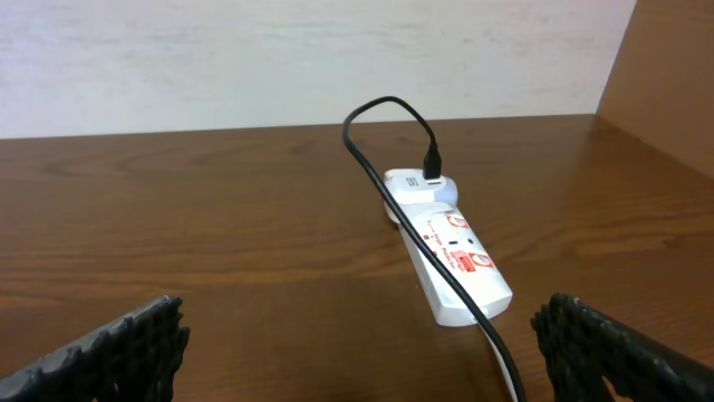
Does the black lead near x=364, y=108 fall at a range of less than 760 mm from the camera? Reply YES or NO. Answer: YES
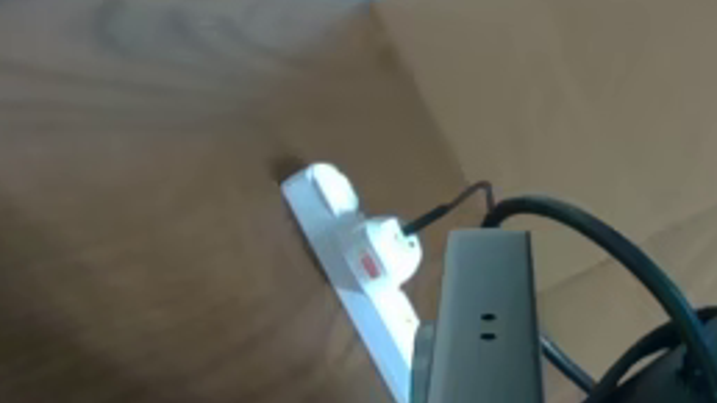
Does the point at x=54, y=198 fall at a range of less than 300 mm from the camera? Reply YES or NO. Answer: NO
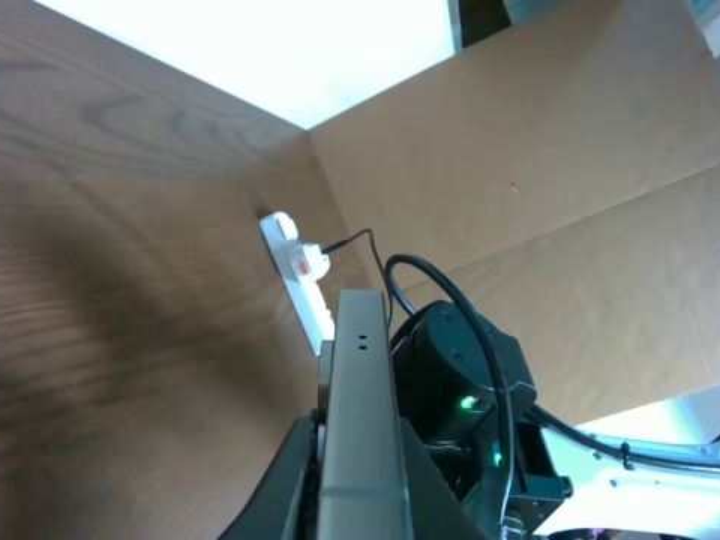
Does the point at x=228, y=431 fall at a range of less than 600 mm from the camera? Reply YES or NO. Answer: YES
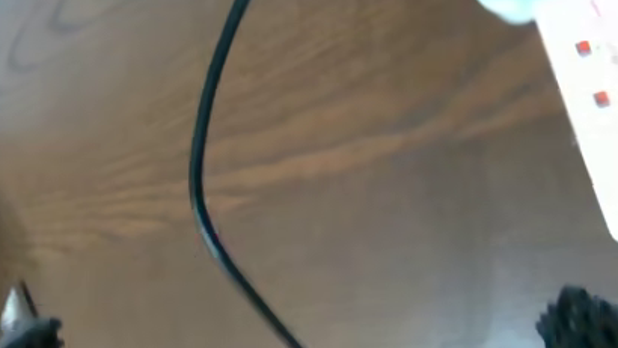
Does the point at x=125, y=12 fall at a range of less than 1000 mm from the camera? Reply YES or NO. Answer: YES
